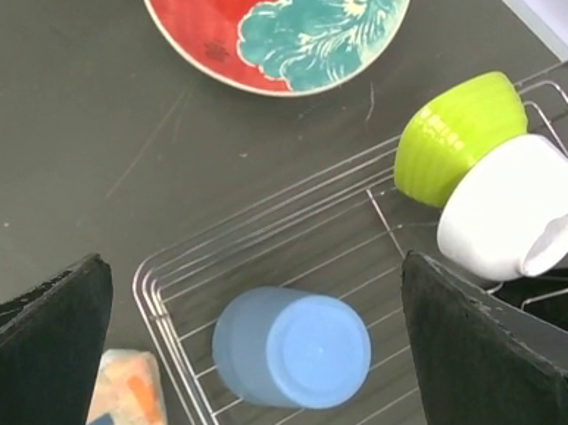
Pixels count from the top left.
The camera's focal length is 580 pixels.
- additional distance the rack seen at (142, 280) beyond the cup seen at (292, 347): 14.1 centimetres.
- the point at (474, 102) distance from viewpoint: 39.0 centimetres.
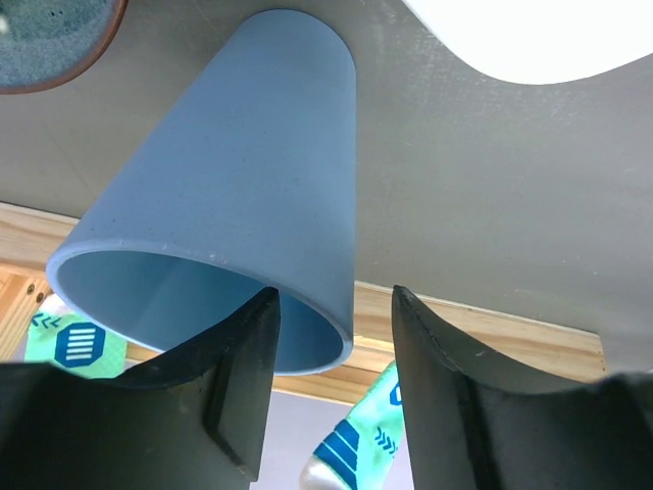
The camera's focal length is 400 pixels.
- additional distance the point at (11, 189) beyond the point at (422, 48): 13.5 centimetres.
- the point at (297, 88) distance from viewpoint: 12.8 centimetres.
